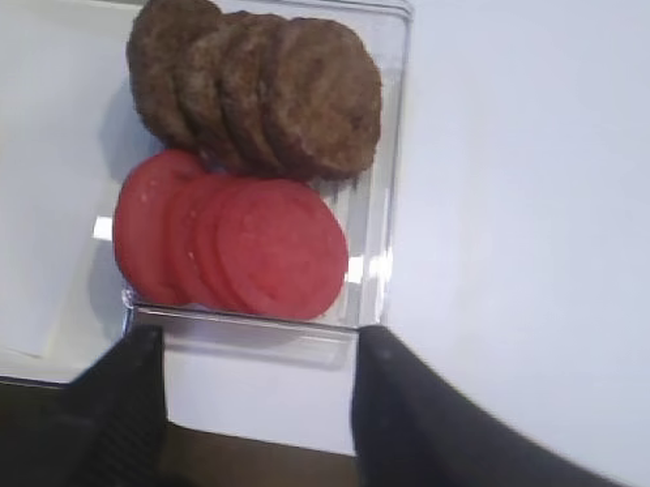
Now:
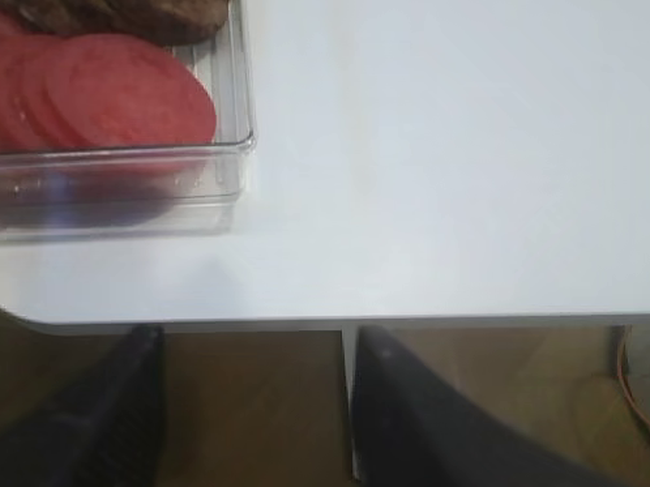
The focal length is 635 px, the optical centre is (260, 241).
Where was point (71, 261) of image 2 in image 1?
[209, 373]
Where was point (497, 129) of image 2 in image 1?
[601, 313]
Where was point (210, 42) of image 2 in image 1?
[354, 178]
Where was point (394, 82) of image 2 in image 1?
[515, 246]
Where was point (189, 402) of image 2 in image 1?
hidden
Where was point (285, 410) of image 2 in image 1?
hidden
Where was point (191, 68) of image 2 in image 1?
[332, 201]
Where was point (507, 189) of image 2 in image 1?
[595, 376]
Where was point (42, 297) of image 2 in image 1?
[183, 401]
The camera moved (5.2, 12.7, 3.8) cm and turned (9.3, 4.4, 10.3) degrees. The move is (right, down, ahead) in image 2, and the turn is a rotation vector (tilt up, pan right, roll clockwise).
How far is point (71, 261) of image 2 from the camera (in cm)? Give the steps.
In image 1: (209, 373)
Lens distortion: small
With the camera's turn undone = (209, 373) rotated by (-9.3, -4.4, -10.3) degrees = (191, 498)
Shift in y = 498 - 261 = 237 px
Pixels from centre = 498 - 241 = 257 px
Depth = (focal length · move down - pixels from centre · move ahead) / shift = (635 · 12.7 - 257 · 3.8) / 237 = (8064.5 - 976.6) / 237 = 7087.9 / 237 = 29.9 cm
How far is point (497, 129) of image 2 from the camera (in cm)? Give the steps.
In image 1: (601, 313)
Lens distortion: small
With the camera's turn undone = (601, 313) rotated by (-9.3, -4.4, -10.3) degrees = (564, 357)
Shift in y = 357 - 129 = 228 px
Pixels from centre = 357 - 241 = 116 px
Depth = (focal length · move down - pixels from centre · move ahead) / shift = (635 · 12.7 - 116 · 3.8) / 228 = (8064.5 - 440.8) / 228 = 7623.7 / 228 = 33.4 cm
